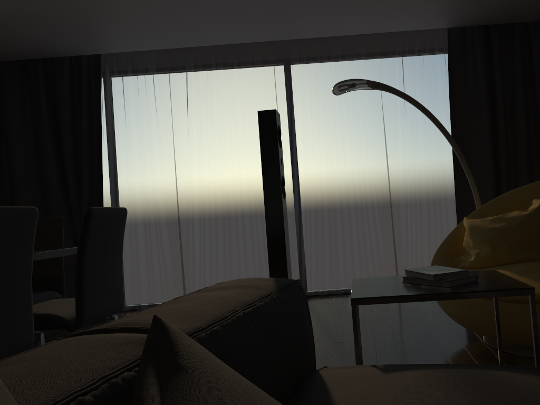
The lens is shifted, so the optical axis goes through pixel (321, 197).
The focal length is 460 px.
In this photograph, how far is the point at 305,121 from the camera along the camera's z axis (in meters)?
4.82

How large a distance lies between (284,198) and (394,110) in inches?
130

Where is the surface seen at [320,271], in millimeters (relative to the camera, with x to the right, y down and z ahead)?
(-2, 759, 4764)

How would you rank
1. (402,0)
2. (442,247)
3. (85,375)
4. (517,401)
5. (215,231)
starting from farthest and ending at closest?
(215,231), (402,0), (442,247), (517,401), (85,375)

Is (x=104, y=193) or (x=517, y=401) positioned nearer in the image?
(x=517, y=401)

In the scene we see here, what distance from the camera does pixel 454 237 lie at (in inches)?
133

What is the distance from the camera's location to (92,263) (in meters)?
2.23

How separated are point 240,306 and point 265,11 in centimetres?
320

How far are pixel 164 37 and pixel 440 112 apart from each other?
279 cm

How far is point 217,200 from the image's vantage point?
476cm

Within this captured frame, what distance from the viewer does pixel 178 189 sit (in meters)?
4.77

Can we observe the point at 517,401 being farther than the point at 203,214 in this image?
No

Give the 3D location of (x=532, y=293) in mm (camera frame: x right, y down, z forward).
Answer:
(688, 310, 1507)

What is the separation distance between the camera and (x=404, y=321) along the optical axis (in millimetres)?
3450

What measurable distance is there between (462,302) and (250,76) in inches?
128

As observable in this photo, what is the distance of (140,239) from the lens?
187 inches

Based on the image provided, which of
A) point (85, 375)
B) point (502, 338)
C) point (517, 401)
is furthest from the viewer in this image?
point (502, 338)

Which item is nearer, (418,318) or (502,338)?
(502,338)

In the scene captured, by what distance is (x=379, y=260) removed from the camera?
15.6ft

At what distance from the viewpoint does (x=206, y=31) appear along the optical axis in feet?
13.3

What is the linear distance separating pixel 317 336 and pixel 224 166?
2255mm

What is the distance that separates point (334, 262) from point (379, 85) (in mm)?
2082

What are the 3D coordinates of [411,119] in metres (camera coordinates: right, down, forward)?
(0.94, -0.82, 4.83)
